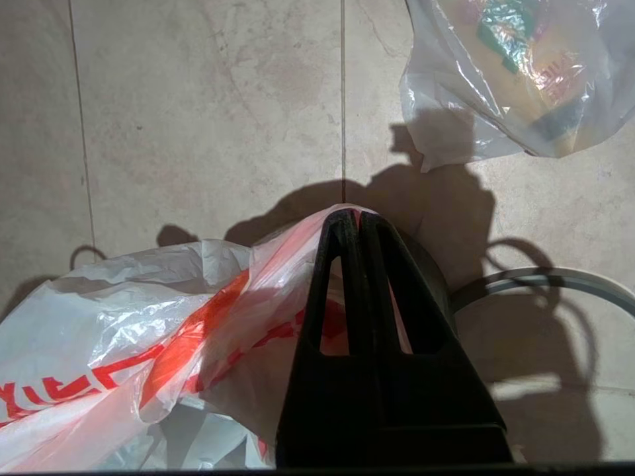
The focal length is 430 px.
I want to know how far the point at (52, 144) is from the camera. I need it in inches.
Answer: 19.9 in
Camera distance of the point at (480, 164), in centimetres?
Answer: 38.5 cm
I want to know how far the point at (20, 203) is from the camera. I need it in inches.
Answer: 20.9 in
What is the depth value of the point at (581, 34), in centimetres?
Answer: 28.7 cm
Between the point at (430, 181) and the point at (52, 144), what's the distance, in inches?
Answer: 17.1 in
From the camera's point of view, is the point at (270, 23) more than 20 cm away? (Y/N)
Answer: Y
